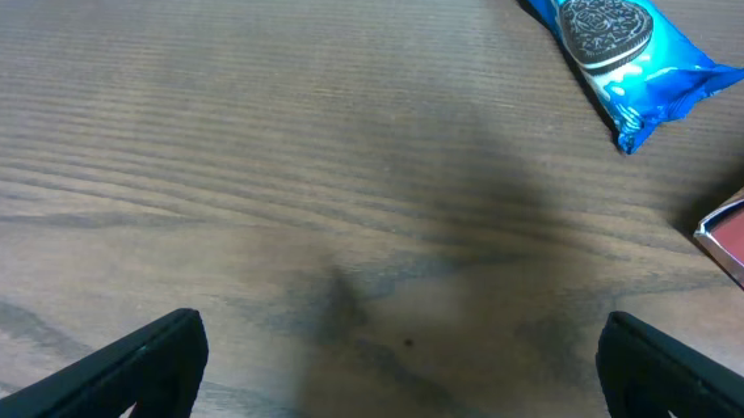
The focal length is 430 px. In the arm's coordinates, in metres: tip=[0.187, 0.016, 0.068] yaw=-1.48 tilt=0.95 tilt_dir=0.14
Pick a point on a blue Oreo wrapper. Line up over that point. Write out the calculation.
Blue Oreo wrapper: at (650, 75)
Where the gripper would land: (407, 366)
Error right in the picture ≈ 0.106 m
Error up in the picture ≈ 0.112 m
Picture right, in the arm's axes = (cos(yaw), sin(yaw)) = (cos(-1.48), sin(-1.48)) = (0.091, -0.996)
Picture up, in the arm's axes = (-sin(yaw), cos(yaw)) = (0.996, 0.091)
Move = error right × picture right + error up × picture up = 0.106 × (0.091, -0.996) + 0.112 × (0.996, 0.091) = (0.121, -0.095) m
Goal = tip + move = (0.187, 0.016) + (0.121, -0.095) = (0.308, -0.079) m
Distance to move = √(0.121² + (-0.095)²) = 0.154 m
Lined up to begin with (within 0.02 m)? 0.154 ≥ 0.02, so no
